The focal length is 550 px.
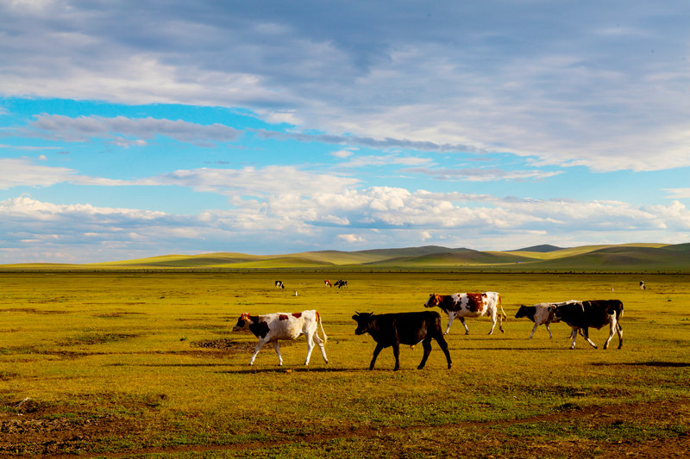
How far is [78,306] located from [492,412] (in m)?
41.4

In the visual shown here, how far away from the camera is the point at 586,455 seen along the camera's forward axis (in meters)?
10.2

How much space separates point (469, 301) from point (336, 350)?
28.8 feet

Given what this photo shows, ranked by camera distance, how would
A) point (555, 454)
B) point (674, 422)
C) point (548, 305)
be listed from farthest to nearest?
point (548, 305), point (674, 422), point (555, 454)

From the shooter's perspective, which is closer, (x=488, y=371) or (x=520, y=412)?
(x=520, y=412)

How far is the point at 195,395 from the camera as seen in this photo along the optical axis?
591 inches

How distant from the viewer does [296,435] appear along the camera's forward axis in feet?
37.9

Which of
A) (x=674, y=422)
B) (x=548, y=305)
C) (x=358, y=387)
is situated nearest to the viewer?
(x=674, y=422)

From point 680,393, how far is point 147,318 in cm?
3044

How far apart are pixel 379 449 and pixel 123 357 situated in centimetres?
1409

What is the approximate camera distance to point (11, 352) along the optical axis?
22.3m

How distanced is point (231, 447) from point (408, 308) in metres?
31.8

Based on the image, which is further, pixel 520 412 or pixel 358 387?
pixel 358 387

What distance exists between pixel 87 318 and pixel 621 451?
110ft

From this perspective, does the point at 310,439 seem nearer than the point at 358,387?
Yes

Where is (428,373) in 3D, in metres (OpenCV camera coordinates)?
(2.67, 4.62, 17.70)

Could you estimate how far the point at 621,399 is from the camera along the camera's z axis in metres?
14.2

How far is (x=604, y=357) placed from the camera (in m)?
20.5

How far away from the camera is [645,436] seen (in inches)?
443

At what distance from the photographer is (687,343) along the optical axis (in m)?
24.0

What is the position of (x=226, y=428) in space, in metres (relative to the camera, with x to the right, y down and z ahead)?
(-2.59, 4.34, 12.04)

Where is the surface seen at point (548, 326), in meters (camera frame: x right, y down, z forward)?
(9.76, 4.68, 26.53)

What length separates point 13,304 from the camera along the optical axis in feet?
154
